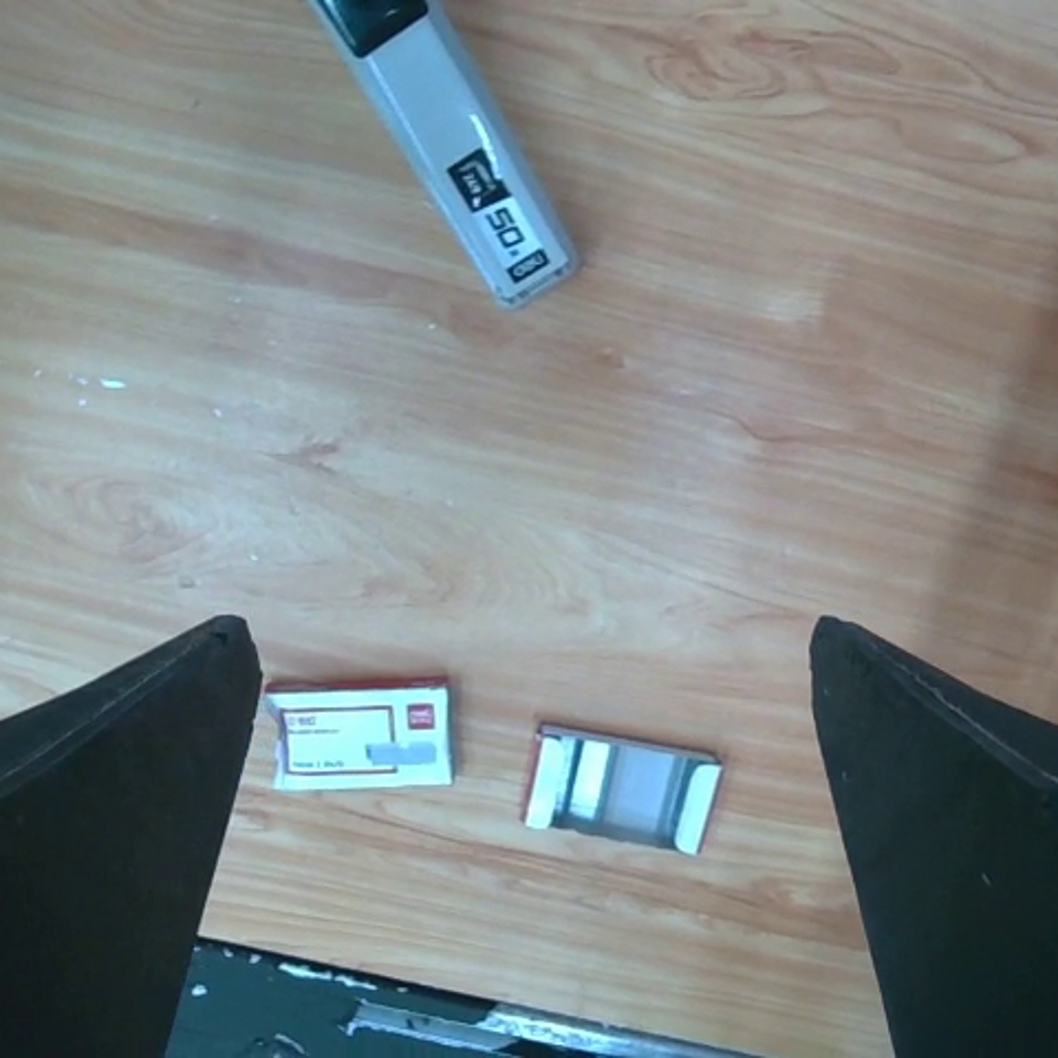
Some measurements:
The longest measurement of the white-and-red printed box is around 6 cm.
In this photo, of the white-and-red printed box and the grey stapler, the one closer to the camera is the grey stapler.
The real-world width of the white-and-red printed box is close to 4 cm.
